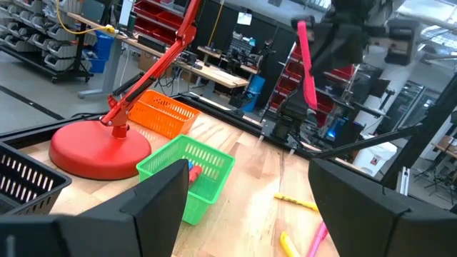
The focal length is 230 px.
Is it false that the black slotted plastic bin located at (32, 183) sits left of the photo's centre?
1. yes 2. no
2
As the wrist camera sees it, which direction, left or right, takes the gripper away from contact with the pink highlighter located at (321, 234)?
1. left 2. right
1
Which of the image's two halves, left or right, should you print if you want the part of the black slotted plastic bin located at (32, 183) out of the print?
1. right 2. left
1
